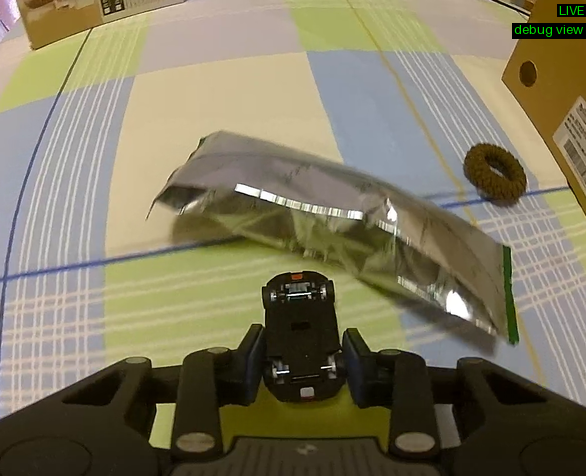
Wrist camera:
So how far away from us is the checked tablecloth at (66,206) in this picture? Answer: 203 mm
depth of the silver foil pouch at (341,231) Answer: 152 mm
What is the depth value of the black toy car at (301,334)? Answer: 141 mm
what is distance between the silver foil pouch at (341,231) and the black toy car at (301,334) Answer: 45 mm
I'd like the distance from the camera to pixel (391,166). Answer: 230 mm
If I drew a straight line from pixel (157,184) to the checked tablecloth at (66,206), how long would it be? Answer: 62 mm
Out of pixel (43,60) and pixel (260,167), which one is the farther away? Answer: pixel (43,60)
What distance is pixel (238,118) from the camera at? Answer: 246 mm
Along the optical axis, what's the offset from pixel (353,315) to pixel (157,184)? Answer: 36 mm
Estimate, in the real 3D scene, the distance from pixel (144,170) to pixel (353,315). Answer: 152 mm
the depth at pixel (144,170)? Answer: 219 mm
